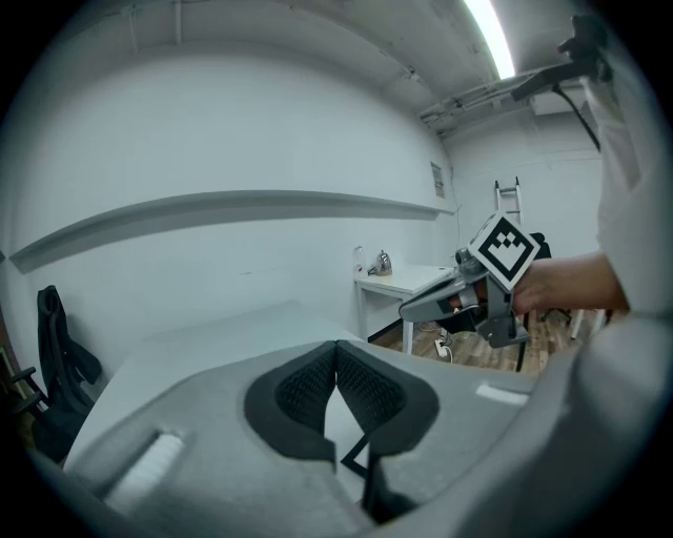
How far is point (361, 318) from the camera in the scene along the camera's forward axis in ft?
4.863

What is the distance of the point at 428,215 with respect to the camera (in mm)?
2013

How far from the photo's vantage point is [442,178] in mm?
2022

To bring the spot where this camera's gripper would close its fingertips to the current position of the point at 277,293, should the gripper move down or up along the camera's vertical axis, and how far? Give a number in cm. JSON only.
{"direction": "down", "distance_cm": 12.8}

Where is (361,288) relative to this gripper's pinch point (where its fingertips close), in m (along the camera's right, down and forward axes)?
(0.210, 0.128, 1.265)

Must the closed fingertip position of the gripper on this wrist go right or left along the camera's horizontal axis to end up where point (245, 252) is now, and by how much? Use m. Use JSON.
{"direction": "left", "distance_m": 0.592}

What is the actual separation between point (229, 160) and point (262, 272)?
725 mm

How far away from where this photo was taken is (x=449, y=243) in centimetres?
234.6

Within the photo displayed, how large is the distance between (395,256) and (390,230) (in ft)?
0.966

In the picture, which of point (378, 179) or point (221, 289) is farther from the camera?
point (378, 179)

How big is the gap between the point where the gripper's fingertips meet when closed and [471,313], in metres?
0.164

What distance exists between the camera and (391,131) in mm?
1372

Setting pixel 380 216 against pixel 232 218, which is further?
pixel 380 216

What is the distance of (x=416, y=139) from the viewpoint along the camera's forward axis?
1.643 meters

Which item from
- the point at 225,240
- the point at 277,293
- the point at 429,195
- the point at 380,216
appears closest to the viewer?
the point at 225,240

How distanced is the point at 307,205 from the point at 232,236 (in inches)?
22.31

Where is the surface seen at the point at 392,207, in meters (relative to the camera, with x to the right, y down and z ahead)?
(0.610, -0.656, 1.603)

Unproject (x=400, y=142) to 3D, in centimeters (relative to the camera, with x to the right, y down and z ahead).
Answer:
(71.9, -142.3, 144.5)

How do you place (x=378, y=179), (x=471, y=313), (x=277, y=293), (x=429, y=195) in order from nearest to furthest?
(x=471, y=313) → (x=277, y=293) → (x=378, y=179) → (x=429, y=195)

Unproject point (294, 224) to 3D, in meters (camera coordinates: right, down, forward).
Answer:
(-0.296, -0.312, 1.091)

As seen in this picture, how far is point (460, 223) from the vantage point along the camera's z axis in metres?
2.334

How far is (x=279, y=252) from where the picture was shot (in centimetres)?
105.2

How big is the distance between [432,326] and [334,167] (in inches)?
77.18

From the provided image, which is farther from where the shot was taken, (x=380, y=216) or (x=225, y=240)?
(x=380, y=216)

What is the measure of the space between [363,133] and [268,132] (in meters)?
0.853

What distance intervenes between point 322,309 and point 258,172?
1067mm

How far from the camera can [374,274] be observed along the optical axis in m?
1.484
